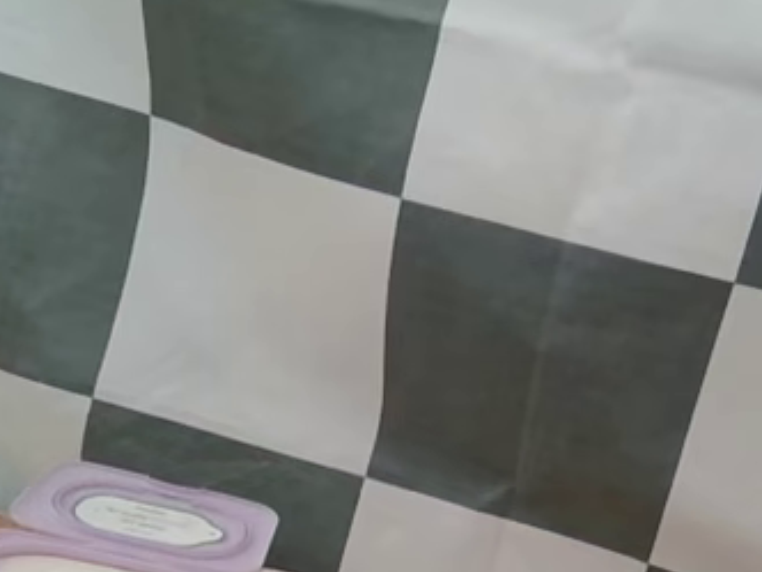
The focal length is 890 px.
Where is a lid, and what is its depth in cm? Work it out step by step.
Position in the image: (83, 501)
Edges: (29, 489), (270, 546)
Size in the image = √((270 − 29)² + (546 − 489)²) = 248 px
Real size ≈ 10.9 cm
Depth = focal length × real size / size in the image = 890 × 10.9 / 248 = 39.1 cm
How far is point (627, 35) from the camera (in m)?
0.383
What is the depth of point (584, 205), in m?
0.398
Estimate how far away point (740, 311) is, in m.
0.394
